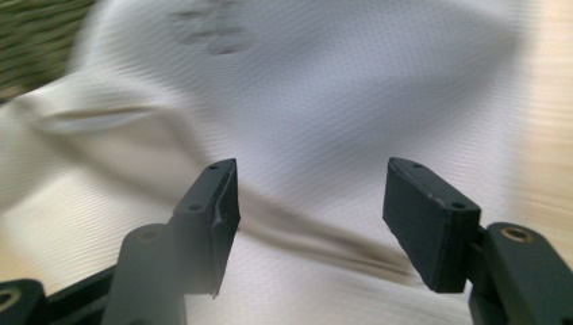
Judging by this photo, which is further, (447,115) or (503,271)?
(447,115)

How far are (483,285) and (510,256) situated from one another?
0.034ft

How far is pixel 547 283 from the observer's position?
0.162 ft

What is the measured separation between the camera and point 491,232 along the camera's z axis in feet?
0.21

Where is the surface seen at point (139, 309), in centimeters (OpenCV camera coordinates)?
(-2.4, 2.4, 4.7)

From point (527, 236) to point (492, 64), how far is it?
0.19 m

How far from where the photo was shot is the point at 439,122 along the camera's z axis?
204 millimetres

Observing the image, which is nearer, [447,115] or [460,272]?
[460,272]

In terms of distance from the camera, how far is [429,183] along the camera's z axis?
0.258 ft

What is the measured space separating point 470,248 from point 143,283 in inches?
2.73

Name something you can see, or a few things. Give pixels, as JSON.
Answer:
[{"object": "mesh", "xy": [323, 87]}]

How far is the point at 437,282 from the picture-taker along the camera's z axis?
73 millimetres

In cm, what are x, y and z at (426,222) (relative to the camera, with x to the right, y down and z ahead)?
(3.6, 1.5, 7.5)

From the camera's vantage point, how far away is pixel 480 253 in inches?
2.48

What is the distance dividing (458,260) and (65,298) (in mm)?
87

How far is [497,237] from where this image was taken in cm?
6.1

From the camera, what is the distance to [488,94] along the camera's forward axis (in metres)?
0.20

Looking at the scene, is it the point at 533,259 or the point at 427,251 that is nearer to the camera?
the point at 533,259
